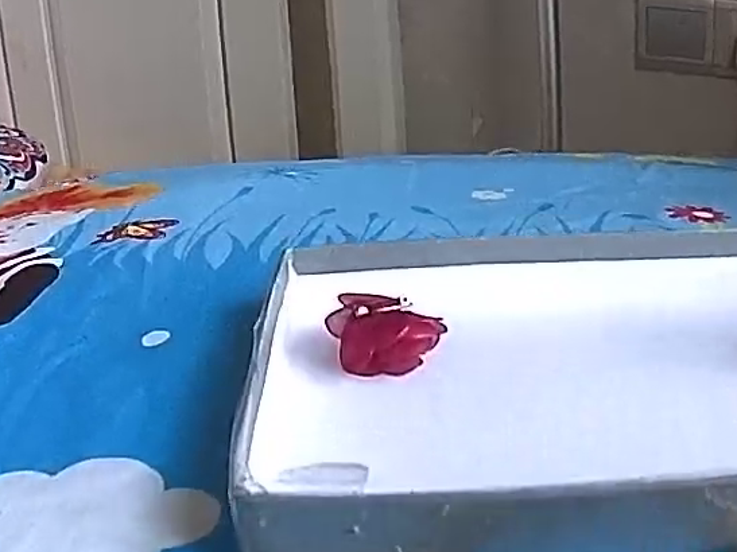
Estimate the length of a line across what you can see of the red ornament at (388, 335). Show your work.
Physical span ≈ 4.3 cm
Edges: (329, 335), (443, 335)
Span in pixels = 443 - 329 = 114 px
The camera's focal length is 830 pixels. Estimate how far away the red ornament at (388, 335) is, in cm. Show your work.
Distance from the camera = focal length · physical span / span in pixels = 830 · 4.3 / 114 = 31.3 cm
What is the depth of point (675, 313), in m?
0.330
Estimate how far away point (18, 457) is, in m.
0.290
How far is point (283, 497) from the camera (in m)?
0.208
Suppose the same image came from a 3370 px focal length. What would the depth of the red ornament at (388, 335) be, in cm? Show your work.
Distance from the camera = focal length · physical span / span in pixels = 3370 · 4.3 / 114 = 127.1 cm
